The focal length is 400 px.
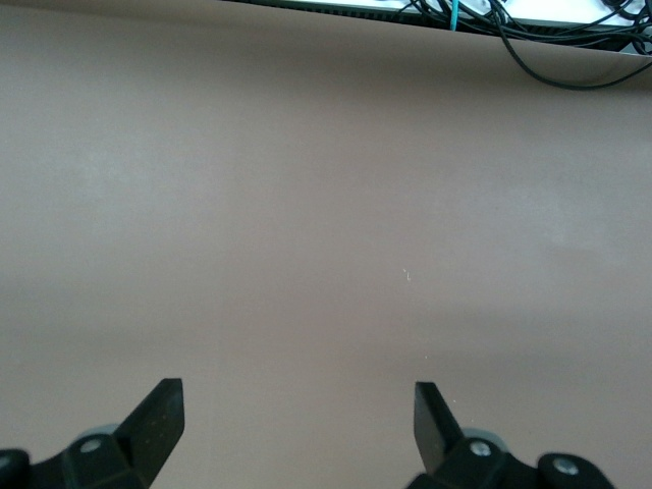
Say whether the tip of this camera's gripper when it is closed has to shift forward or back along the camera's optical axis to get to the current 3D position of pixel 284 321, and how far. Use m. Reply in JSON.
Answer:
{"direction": "forward", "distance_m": 0.399}

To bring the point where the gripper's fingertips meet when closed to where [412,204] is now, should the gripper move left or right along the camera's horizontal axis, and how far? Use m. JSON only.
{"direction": "right", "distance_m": 0.131}

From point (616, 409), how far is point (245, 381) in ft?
1.828

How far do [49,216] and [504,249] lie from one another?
65.0 cm

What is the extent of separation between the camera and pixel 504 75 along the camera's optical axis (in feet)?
1.862

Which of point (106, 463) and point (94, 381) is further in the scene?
point (94, 381)

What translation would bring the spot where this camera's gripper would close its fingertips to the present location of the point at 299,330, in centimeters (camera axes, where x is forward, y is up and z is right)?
(40.0, -6.1, -3.1)

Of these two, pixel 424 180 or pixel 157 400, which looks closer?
pixel 157 400

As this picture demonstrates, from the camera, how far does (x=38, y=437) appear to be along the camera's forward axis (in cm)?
55.2

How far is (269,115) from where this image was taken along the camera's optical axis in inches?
21.82

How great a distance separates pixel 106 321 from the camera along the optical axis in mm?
553

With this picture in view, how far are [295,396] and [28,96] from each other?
0.562 meters

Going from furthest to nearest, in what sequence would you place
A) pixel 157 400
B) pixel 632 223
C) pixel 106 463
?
1. pixel 632 223
2. pixel 157 400
3. pixel 106 463

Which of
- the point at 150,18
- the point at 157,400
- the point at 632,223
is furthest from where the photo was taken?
the point at 632,223

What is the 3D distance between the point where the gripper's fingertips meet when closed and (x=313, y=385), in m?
0.427

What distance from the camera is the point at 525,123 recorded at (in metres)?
0.570

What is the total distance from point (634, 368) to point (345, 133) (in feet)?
1.822

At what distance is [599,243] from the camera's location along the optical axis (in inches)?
22.86

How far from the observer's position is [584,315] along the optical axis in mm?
583

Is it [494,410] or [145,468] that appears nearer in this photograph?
[145,468]

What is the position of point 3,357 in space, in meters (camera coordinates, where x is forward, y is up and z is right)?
(0.548, -0.156, -0.455)

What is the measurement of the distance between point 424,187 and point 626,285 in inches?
13.37

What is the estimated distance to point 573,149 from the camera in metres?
0.575

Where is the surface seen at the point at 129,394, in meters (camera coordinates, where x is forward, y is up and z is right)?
(0.556, -0.212, -0.283)

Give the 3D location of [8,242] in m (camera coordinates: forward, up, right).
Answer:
(0.544, 0.004, -0.446)

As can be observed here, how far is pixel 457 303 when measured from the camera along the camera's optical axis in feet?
1.881

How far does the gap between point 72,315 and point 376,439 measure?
0.469 m
